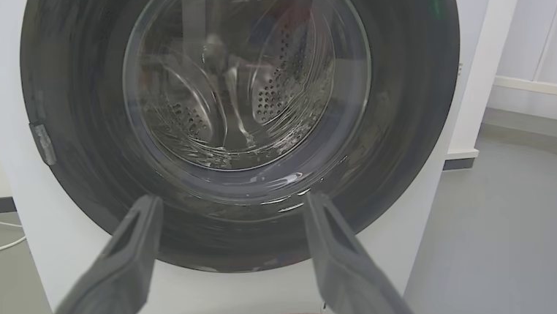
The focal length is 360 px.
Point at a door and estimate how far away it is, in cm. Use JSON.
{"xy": [77, 72], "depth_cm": 37.6}
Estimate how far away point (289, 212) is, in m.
0.507
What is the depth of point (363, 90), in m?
0.457
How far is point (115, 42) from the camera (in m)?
0.388
